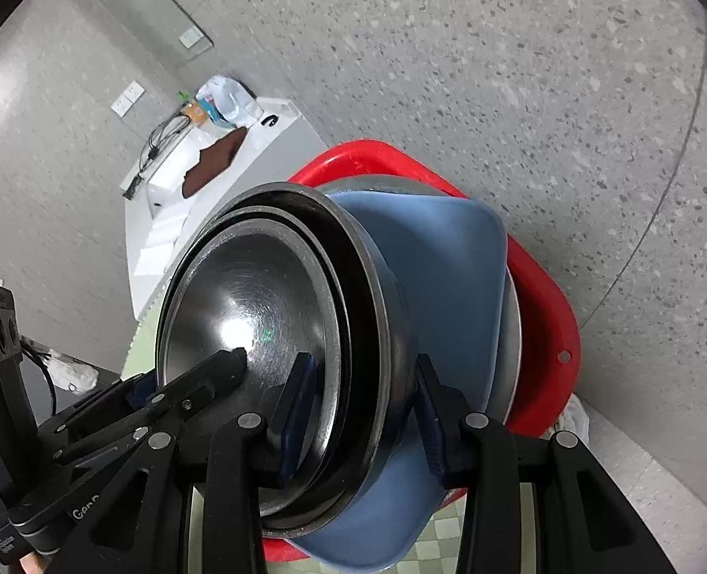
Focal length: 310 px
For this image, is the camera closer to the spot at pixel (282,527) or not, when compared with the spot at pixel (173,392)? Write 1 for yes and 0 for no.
1
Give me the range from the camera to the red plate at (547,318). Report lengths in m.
0.106 m
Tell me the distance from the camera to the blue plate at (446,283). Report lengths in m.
0.121 m
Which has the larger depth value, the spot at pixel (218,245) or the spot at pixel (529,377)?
the spot at pixel (218,245)
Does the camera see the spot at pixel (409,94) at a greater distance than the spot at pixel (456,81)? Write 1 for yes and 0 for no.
1
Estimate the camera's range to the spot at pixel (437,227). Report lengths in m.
0.129 m
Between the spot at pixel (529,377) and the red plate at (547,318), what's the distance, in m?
0.025 m
